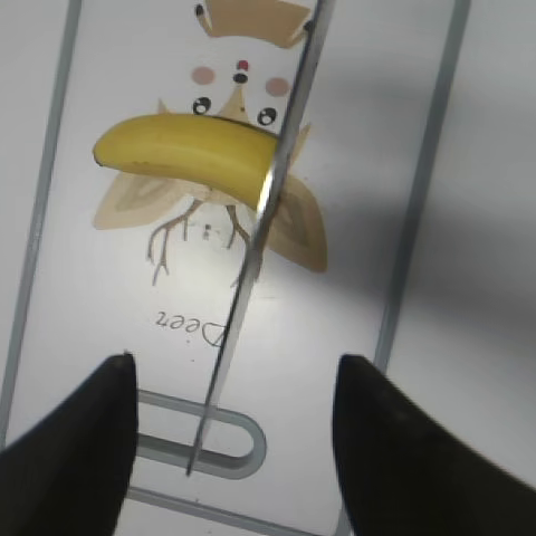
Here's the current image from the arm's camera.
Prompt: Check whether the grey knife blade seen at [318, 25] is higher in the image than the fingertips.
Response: Yes.

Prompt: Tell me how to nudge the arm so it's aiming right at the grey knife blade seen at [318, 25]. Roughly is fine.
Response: The offset is 2 inches right and 3 inches up.

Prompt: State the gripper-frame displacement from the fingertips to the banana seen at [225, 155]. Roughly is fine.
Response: To get to the banana seen at [225, 155]: 0 inches left, 1 inch up and 7 inches forward.

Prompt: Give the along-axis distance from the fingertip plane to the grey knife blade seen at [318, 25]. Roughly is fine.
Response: 9 inches.

